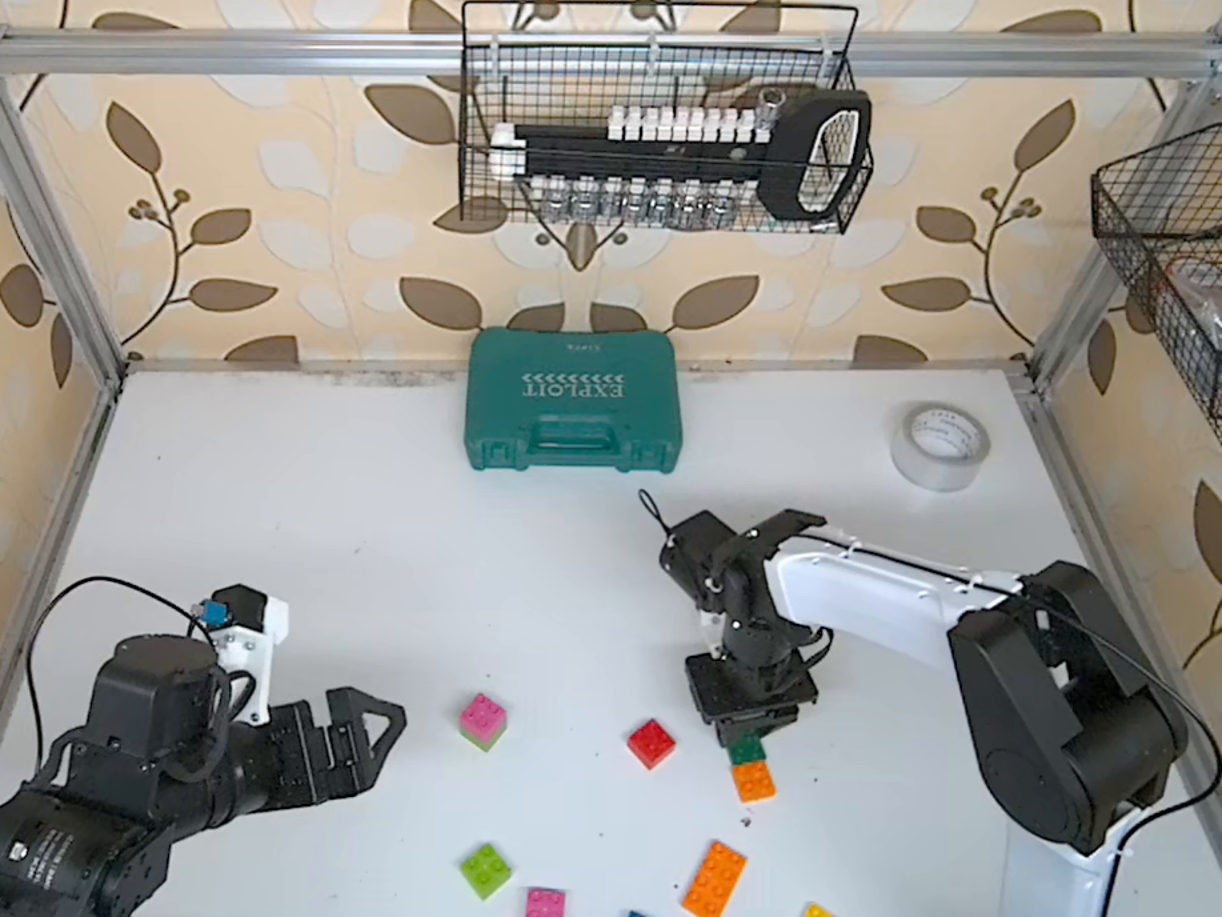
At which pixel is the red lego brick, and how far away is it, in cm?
(650, 743), 90.5 cm
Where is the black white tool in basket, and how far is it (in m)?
(802, 153), 0.848 m
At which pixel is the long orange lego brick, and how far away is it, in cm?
(710, 889), 82.9 cm
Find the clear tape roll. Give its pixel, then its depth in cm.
(936, 445), 114.3 cm
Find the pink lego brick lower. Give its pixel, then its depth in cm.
(547, 909), 81.5 cm
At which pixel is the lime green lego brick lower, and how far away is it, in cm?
(485, 871), 83.5 cm
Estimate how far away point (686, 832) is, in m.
0.876
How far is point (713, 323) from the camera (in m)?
1.217
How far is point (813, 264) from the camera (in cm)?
114.1
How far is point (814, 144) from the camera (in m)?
0.841
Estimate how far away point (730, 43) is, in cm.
91.3
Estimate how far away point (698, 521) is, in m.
0.831
